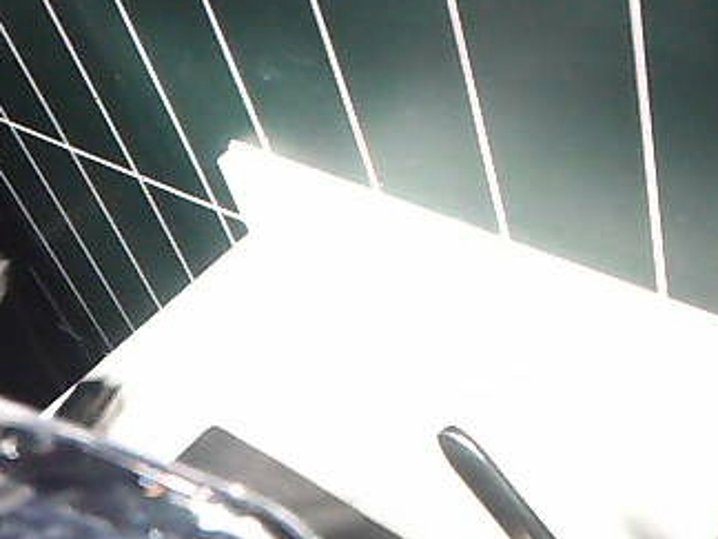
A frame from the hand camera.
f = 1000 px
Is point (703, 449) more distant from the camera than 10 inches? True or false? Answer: true
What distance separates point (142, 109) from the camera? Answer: 23.8 inches
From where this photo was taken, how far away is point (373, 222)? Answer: 19.1 inches
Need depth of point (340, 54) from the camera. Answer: 17.1 inches
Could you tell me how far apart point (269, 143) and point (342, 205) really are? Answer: 2.3 inches
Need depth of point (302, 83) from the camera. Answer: 18.4 inches
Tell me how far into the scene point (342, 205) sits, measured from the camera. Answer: 19.6 inches
